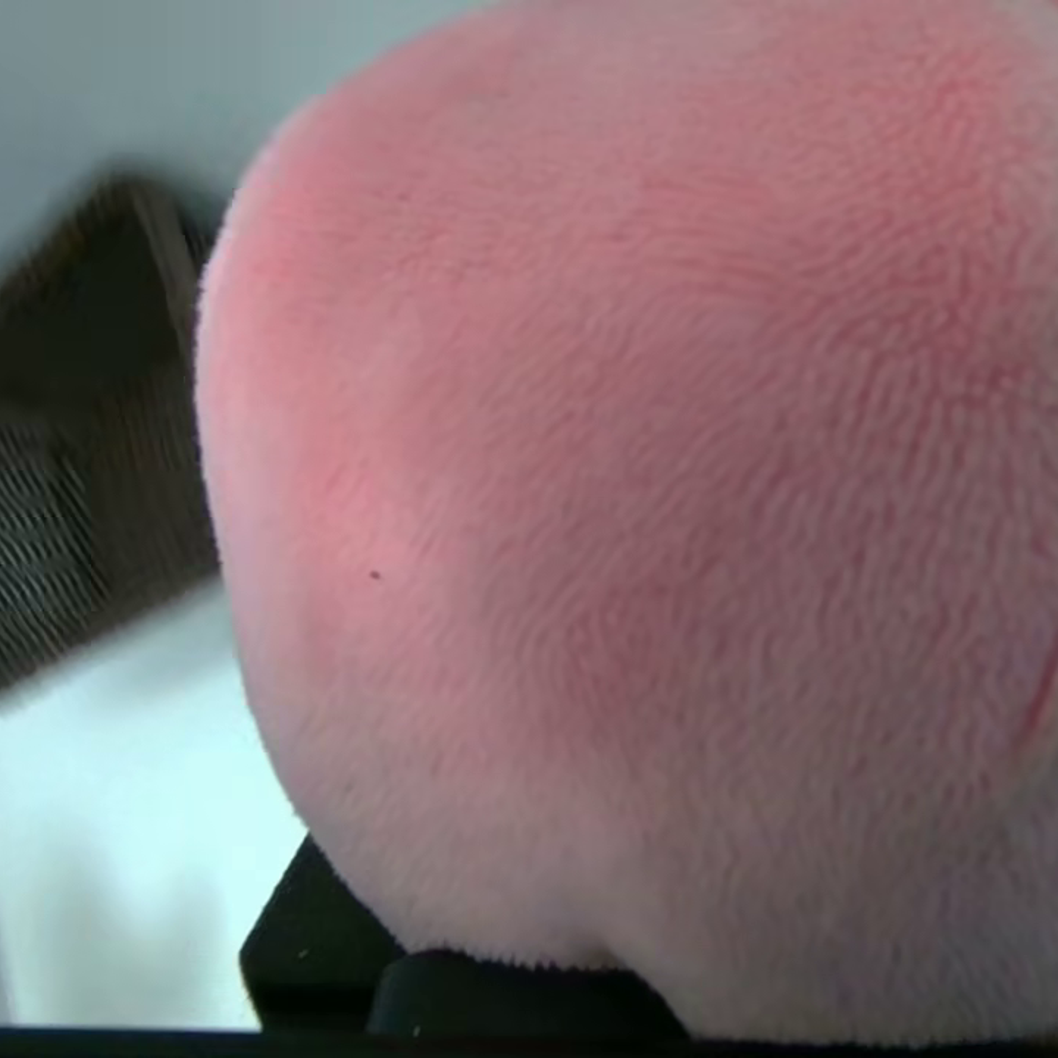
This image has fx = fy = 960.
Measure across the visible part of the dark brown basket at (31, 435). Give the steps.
Physical span ≈ 20.9 cm
Edge pixels: (37, 248), (49, 664)
Apparent span = √((49 - 37)² + (664 - 248)²) = 416 px
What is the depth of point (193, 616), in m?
0.583
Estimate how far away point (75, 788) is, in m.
0.652
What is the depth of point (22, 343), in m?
0.522
